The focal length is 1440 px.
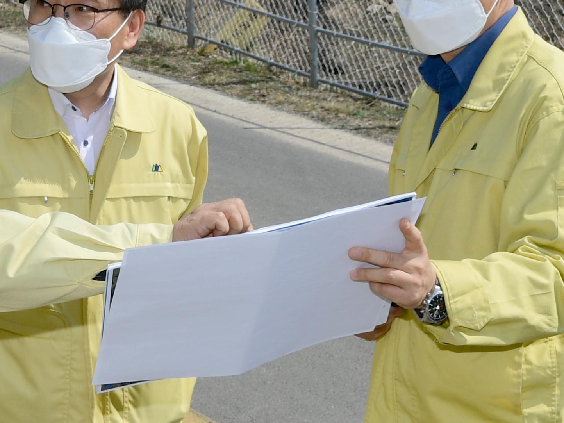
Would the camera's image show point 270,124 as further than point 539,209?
Yes

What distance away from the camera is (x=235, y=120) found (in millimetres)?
9455

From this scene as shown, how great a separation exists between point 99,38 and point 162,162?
0.29m

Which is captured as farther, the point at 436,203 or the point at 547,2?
the point at 547,2

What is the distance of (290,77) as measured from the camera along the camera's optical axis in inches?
422

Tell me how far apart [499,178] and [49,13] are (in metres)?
1.03

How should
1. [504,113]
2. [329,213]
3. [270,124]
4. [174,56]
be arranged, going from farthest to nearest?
[174,56] → [270,124] → [504,113] → [329,213]

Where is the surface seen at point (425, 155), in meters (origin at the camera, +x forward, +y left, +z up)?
(2.72, -0.27, 0.11)

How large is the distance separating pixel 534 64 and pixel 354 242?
54cm

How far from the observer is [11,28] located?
12.7m

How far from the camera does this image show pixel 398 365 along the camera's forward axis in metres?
2.71

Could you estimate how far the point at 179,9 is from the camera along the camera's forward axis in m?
13.2

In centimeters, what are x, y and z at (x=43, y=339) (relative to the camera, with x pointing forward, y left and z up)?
(277, 46, -25)

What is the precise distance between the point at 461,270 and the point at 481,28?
0.54 m

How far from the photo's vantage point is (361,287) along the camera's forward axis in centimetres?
242

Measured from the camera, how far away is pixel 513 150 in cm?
254

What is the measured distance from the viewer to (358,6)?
14864 mm

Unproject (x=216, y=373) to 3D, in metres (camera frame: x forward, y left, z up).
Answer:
(2.38, 0.11, -0.27)

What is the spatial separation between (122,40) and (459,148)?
811mm

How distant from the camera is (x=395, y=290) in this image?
233cm

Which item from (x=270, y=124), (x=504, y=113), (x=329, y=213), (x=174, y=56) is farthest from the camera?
(x=174, y=56)

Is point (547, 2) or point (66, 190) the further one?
point (547, 2)

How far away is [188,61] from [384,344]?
8.69 m
